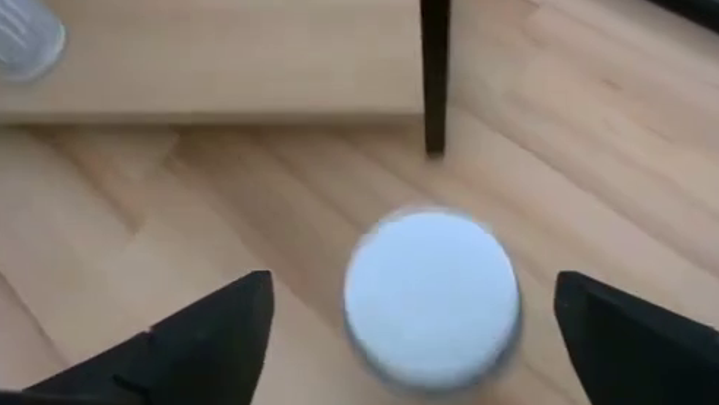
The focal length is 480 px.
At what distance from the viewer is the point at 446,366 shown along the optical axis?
0.424ft

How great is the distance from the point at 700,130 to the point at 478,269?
20.5cm

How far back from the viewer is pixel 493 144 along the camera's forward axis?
0.273 metres

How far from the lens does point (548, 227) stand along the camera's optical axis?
251 mm

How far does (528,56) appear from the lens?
0.954ft

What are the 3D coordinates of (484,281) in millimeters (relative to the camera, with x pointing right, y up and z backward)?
(36, -22, -134)

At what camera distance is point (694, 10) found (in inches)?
10.84

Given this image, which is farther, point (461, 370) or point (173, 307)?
point (173, 307)

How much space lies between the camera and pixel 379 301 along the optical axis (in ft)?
0.450

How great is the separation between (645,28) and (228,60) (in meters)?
0.250

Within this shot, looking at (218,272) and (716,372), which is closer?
(716,372)

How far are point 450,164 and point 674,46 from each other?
15.4 cm

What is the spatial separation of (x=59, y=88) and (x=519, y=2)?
11.32 inches

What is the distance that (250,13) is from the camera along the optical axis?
0.914ft

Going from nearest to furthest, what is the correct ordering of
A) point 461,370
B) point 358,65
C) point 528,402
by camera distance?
point 461,370 → point 528,402 → point 358,65

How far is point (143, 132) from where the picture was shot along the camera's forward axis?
0.317m

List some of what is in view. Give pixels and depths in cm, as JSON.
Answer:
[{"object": "white-capped green-labelled bottle", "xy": [431, 294], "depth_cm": 13.5}]

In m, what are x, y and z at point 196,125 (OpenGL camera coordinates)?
(-0.105, 0.050, -0.312)
